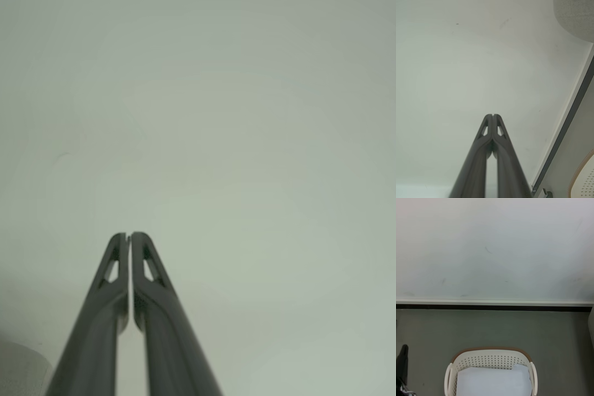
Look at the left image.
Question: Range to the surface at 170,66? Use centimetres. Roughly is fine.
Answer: About 54 cm.

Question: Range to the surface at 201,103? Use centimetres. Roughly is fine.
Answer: About 57 cm.

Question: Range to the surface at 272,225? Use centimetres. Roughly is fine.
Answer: About 71 cm.

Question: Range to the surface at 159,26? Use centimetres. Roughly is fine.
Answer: About 51 cm.

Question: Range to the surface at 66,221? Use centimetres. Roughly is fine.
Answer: About 61 cm.

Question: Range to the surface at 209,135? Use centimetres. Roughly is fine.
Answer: About 60 cm.

